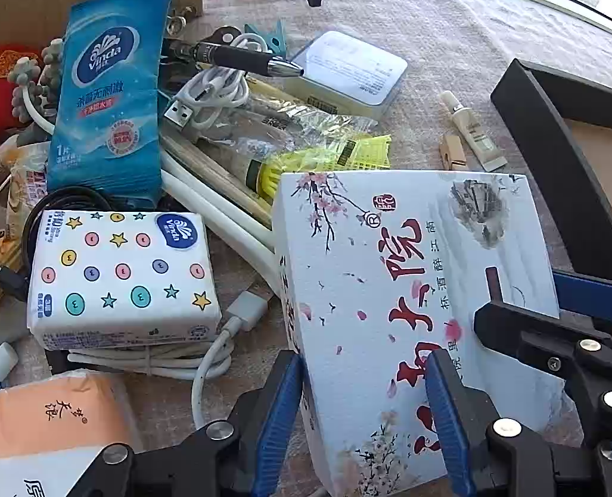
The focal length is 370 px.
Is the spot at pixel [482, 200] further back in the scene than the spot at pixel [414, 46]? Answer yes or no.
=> No
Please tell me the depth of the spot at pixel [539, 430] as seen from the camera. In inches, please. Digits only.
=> 4.7
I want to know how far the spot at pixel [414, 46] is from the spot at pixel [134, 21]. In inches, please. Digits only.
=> 9.1
